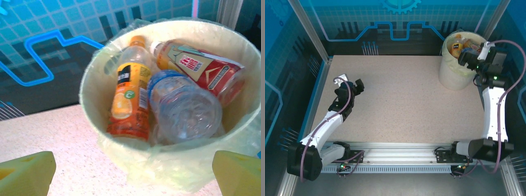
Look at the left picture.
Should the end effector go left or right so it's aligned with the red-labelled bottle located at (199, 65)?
right

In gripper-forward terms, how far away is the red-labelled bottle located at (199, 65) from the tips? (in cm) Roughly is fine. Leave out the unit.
17

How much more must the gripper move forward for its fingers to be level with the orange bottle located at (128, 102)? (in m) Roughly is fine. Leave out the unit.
0.14

